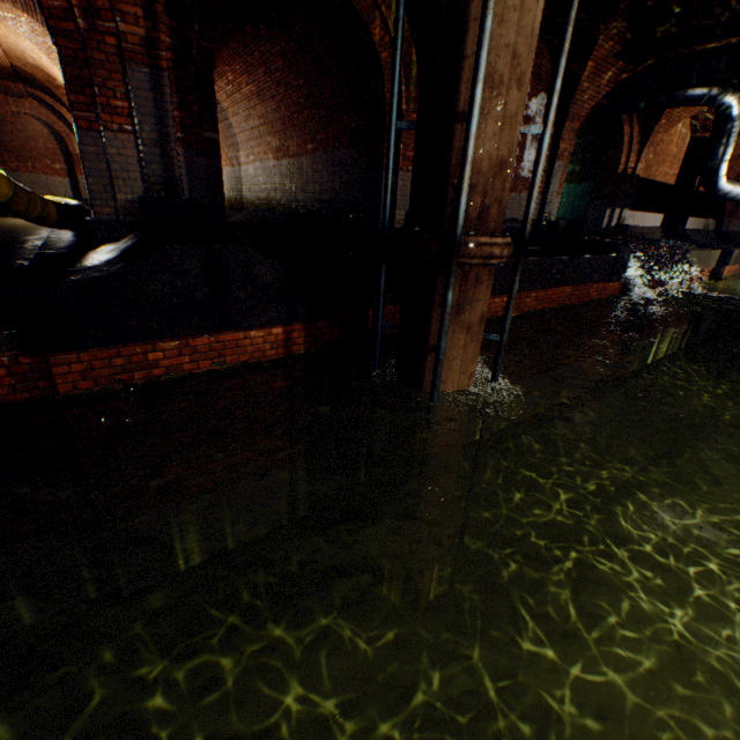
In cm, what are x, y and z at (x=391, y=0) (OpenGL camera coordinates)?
(36, 628, -629)

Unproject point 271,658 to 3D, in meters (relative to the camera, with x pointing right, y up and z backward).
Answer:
(-1.35, -3.94, -5.05)

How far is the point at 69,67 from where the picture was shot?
15.0 feet

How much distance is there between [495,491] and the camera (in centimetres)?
812

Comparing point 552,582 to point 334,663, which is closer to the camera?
point 334,663

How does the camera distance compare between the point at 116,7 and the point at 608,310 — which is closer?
the point at 116,7

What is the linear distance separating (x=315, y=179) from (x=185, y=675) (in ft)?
37.8

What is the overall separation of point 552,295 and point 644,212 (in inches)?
401

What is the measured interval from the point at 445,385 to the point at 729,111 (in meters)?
12.9

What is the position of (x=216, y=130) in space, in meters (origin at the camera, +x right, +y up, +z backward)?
(-2.35, 3.68, -5.67)

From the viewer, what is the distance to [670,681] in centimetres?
529

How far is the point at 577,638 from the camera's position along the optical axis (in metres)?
5.87

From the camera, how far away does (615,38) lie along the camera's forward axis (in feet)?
26.7

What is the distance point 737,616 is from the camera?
6395 millimetres

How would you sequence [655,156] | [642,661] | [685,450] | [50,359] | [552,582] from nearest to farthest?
[50,359] → [642,661] → [552,582] → [685,450] → [655,156]

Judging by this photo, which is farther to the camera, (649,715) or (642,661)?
(642,661)

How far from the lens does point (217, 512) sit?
5.41 metres

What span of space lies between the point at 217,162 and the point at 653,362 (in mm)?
16634

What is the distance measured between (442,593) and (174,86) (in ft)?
28.3

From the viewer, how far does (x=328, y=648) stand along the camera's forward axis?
207 inches

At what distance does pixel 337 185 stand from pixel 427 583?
966 centimetres

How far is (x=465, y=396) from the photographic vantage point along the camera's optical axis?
14.8 feet

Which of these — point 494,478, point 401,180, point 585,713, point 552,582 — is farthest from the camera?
point 494,478
